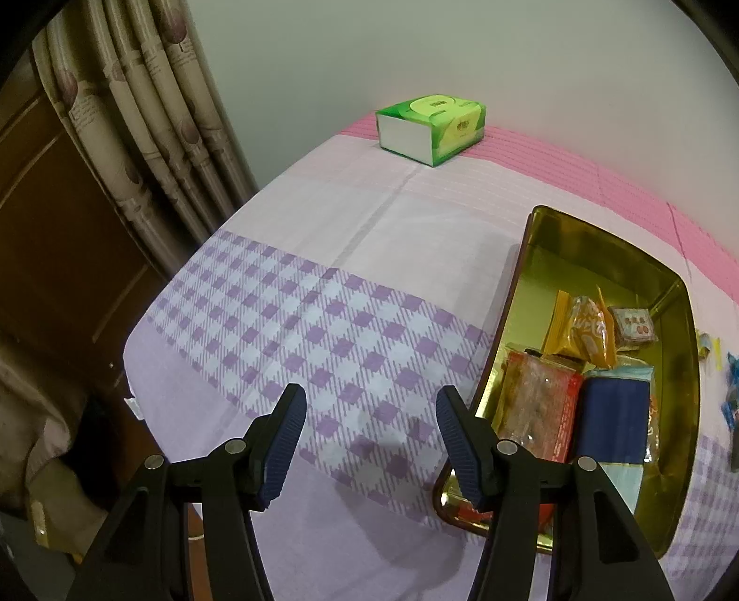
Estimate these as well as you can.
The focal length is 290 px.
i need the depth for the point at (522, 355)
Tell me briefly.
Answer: Depth: 16 cm.
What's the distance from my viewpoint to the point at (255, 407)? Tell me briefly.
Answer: 19 cm.
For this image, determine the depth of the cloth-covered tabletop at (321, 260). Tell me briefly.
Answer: Looks like 27 cm.
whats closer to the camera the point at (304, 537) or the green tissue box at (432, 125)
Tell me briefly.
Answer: The point at (304, 537) is nearer.
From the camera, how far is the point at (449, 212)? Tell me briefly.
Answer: It's about 29 cm away.
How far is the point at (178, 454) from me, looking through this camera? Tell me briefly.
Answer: The camera is 17 cm from the point at (178, 454).
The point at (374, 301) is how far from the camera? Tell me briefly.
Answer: I'd say 23 cm.
